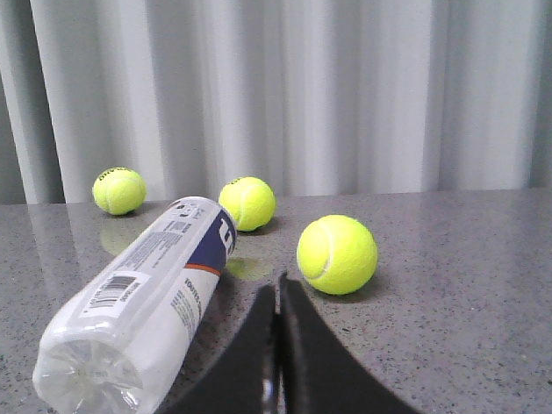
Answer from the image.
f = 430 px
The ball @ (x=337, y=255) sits 0.336 m from the camera.
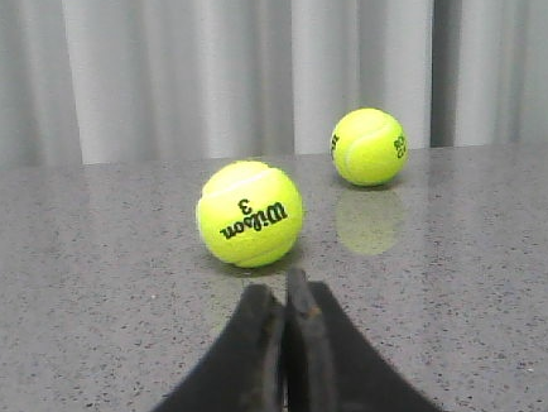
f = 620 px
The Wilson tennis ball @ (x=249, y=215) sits 0.367 m from the camera.
